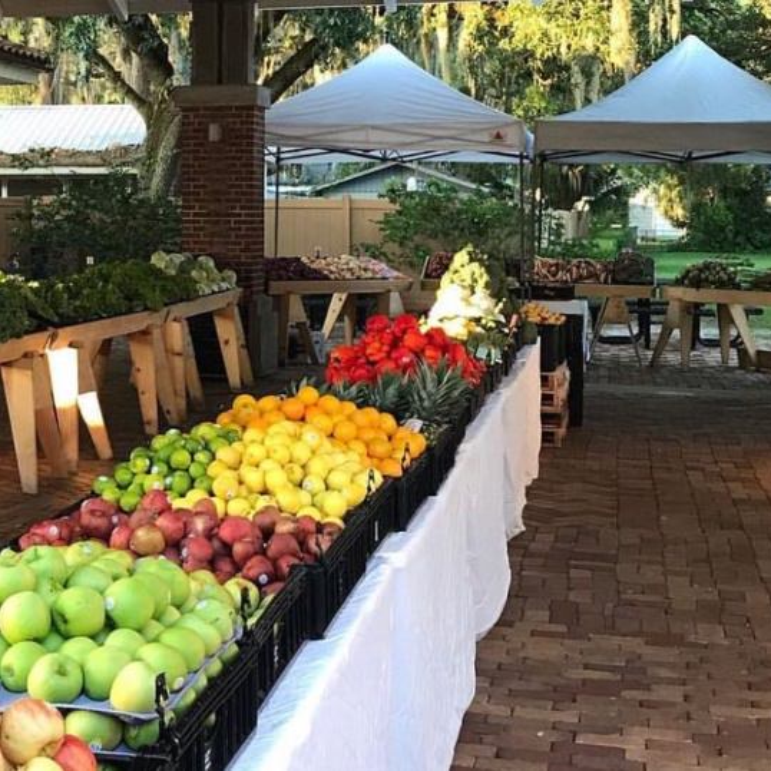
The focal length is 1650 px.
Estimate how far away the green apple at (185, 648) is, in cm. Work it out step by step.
Opposite edges: (165, 629), (203, 663)
Actual span ≈ 9.4 cm
Span in pixels = √((203 - 165)² + (663 - 629)²) = 51 px
Distance from the camera = focal length · actual span / span in pixels = 1650 · 9.4 / 51 = 304.1 cm
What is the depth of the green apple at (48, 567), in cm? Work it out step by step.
Opposite edges: (22, 559), (66, 559)
Actual span ≈ 8.7 cm
Span in pixels = 66 - 22 = 44 px
Distance from the camera = focal length · actual span / span in pixels = 1650 · 8.7 / 44 = 326.2 cm
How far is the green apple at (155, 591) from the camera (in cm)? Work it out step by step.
Opposite edges: (139, 571), (163, 614)
Actual span ≈ 9.7 cm
Span in pixels = √((163 - 139)² + (614 - 571)²) = 49 px
Distance from the camera = focal length · actual span / span in pixels = 1650 · 9.7 / 49 = 326.6 cm
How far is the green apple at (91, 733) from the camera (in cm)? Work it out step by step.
Opposite edges: (65, 721), (122, 738)
Actual span ≈ 9.9 cm
Span in pixels = √((122 - 65)² + (738 - 721)²) = 59 px
Distance from the camera = focal length · actual span / span in pixels = 1650 · 9.9 / 59 = 276.9 cm
